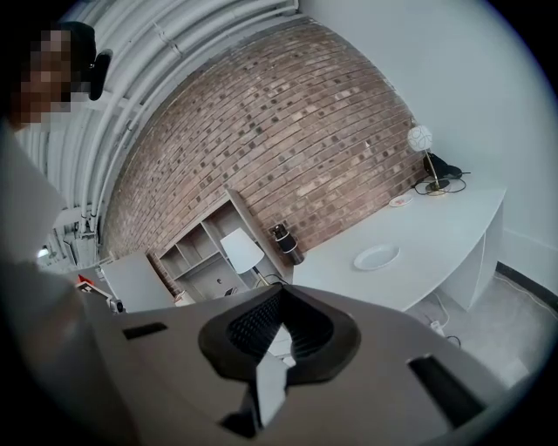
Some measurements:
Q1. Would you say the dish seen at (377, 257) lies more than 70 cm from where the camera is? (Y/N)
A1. N

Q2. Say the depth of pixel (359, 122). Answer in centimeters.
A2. It's roughly 64.2 cm from the lens.

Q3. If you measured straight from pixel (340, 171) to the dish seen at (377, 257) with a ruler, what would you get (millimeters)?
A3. I'd say 523 mm.

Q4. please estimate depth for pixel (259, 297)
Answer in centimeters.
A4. 8.0 cm from the camera.

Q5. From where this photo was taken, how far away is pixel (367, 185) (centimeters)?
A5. 71.8 cm from the camera.

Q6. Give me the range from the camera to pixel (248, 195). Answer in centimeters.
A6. The camera is 80.7 cm from pixel (248, 195).

